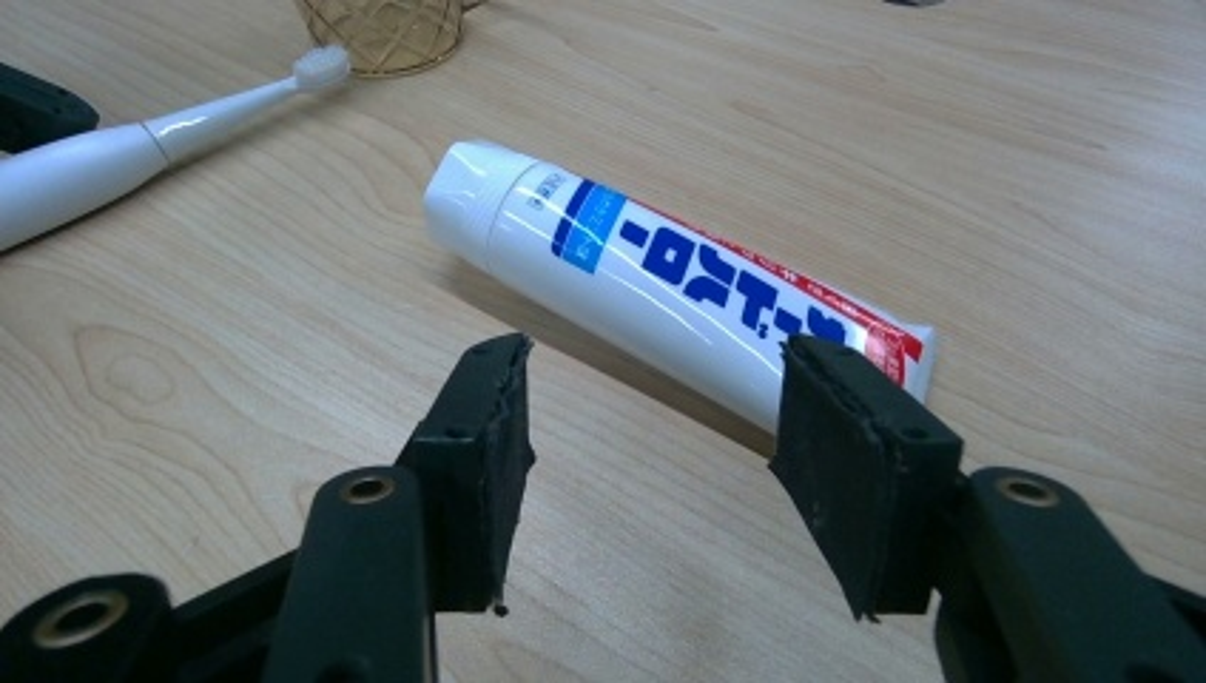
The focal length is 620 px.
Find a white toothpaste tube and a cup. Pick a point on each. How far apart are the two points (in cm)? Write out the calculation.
White toothpaste tube: pixel (692, 303), depth: about 16.5 cm
Cup: pixel (396, 35), depth: about 26.9 cm
Offset across the image: about 16.8 cm
Depth offset = 26.9 - 16.5 = 10.4 cm
Distance = sqrt(offset across the image^2 + depth offset^2) = sqrt(16.8^2 + 10.4^2) = 19.8 cm
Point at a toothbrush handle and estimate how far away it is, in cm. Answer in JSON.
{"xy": [72, 175], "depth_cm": 21.0}
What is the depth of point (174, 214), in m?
0.22
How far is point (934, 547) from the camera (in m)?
0.07
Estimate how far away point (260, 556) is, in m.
0.15
